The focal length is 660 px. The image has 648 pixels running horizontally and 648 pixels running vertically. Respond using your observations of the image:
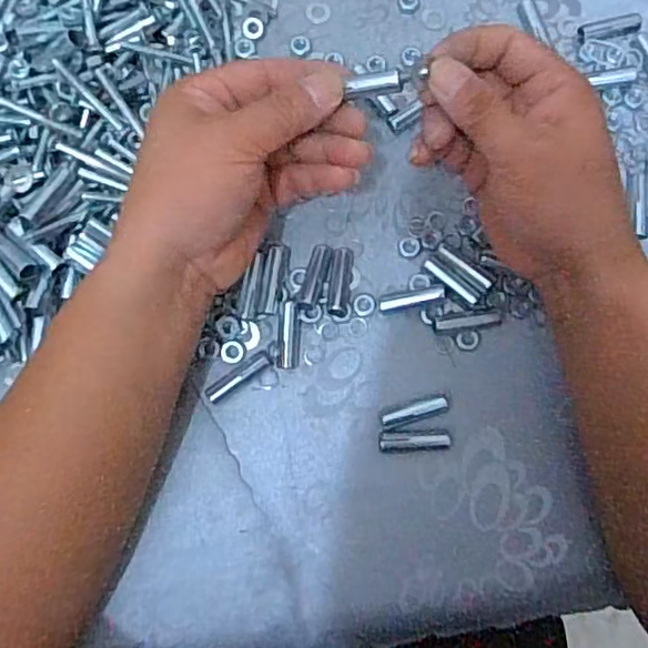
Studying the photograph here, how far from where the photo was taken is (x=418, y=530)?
378 mm

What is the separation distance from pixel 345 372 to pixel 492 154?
155mm

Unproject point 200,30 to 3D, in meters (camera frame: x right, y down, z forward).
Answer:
(-0.078, -0.186, 0.411)

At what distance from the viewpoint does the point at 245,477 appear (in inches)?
15.00

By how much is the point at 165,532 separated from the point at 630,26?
1.380 feet

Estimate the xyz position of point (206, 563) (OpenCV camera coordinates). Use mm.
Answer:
(-64, 130, 377)

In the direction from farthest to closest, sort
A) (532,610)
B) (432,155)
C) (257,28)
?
(257,28)
(532,610)
(432,155)

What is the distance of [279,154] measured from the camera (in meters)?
0.343

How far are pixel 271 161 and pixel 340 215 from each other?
0.239 feet

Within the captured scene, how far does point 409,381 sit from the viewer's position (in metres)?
0.387

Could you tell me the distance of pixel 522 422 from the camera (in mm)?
380

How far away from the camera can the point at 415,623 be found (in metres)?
0.379

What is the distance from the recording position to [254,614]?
374 millimetres

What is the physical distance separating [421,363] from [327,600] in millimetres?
140

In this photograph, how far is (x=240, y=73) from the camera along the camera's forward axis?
312mm

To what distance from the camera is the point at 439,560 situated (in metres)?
0.377

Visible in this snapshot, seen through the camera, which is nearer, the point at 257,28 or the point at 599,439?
the point at 599,439

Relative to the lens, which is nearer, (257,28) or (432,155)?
(432,155)

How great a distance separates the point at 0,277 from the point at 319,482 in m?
0.213

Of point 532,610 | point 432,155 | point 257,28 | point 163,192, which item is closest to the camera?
point 163,192

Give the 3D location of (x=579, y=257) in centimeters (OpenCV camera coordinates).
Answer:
(11.8, -3.0, 29.9)

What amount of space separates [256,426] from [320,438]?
37mm

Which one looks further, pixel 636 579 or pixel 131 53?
pixel 131 53
